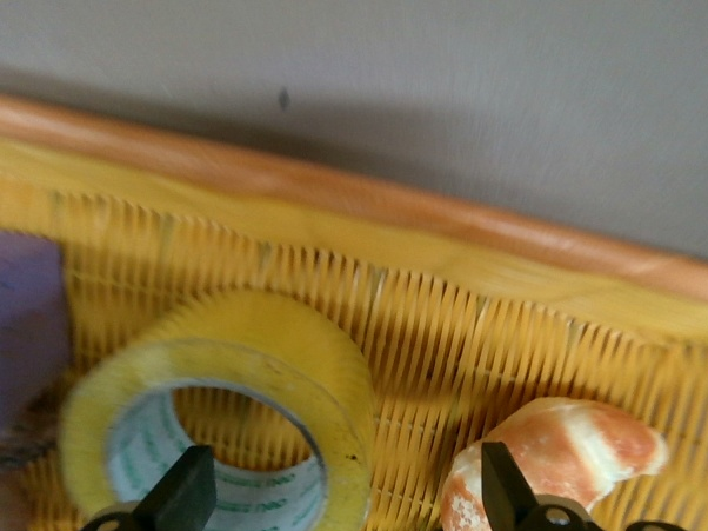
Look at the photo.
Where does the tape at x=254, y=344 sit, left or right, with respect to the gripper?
To reach the tape at x=254, y=344, the hand has to go left.
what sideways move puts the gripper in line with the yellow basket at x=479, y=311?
The off-center distance of the yellow basket at x=479, y=311 from the gripper centerline is 0.051 meters to the right.
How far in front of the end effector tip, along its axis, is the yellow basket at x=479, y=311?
For the fingertips to be even with the yellow basket at x=479, y=311, the arm must advance 0.023 meters.
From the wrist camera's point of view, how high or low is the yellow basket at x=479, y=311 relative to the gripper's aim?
Aligning the fingers with the yellow basket at x=479, y=311, as seen in the wrist camera, takes a vertical move of 0.047 meters up.
